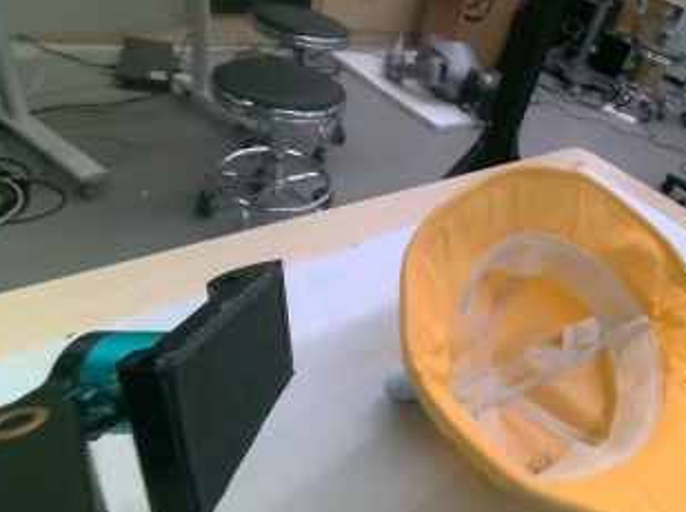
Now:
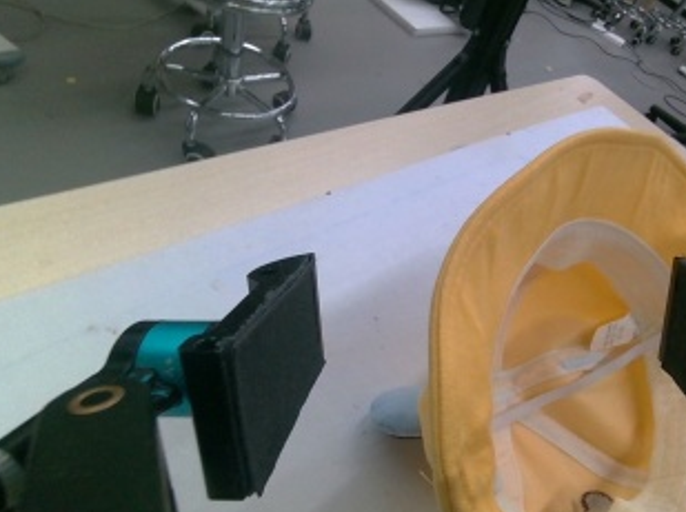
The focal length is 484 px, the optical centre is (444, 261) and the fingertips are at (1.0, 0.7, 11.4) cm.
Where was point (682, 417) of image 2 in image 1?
[636, 391]
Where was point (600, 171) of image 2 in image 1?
[532, 195]
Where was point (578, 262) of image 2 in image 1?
[538, 272]
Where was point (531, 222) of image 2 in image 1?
[478, 226]
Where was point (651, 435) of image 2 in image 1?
[614, 409]
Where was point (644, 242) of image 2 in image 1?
[588, 253]
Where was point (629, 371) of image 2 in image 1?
[598, 363]
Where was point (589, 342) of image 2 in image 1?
[561, 340]
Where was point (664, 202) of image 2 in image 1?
[599, 222]
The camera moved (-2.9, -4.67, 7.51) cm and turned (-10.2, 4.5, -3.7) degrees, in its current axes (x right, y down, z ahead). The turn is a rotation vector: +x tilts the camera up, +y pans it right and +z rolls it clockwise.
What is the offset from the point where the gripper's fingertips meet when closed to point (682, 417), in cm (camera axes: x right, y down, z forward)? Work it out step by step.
In image 1: (636, 391)
Lens distortion: small
Without the rotation = (636, 391) rotated by (10.2, -4.5, 3.7) degrees = (582, 310)
Disparity in y = 310 - 417 = -107 px
Pixels from centre = 310 - 261 = 49 px
Depth = (focal length · move down - pixels from centre · move ahead) / disparity = (484 · (-4.67) - 49 · 7.51) / (-107) = (-2260.28 - 367.99) / (-107) = -2628.27 / (-107) = 24.6 cm
Right of the camera = (x - centre x) · depth / focal length = (682 - 444) · 24.6 / 484 = 12.1 cm
Down from the camera = (y - centre y) · depth / focal length = (417 - 261) · 24.6 / 484 = 7.9 cm
Offset = (right, down, depth) - fingertips = (12.1, 7.9, 24.6) - (1.0, 0.7, 11.4) = (11.1, 7.2, 13.2) cm
Between the fingers? no
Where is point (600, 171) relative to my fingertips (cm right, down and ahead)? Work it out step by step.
In image 1: (532, 195)
Lens distortion: small
Without the rotation = (532, 195) rotated by (10.2, -4.5, 3.7) degrees = (503, 110)
Disparity in x = 503 - 600 = -97 px
Pixels from centre = 503 - 444 = 59 px
Depth = (focal length · move right - pixels from centre · move ahead) / disparity = (484 · (-2.9) - 59 · 7.51) / (-97) = (-1403.6 - 443.09) / (-97) = -1846.69 / (-97) = 19.0 cm
Right of the camera = (x - centre x) · depth / focal length = (600 - 444) · 19.0 / 484 = 6.1 cm
Down from the camera = (y - centre y) · depth / focal length = (171 - 261) · 19.0 / 484 = -3.5 cm
Offset = (right, down, depth) - fingertips = (6.1, -3.5, 19.0) - (1.0, 0.7, 11.4) = (5.1, -4.2, 7.6) cm
Between the fingers? no
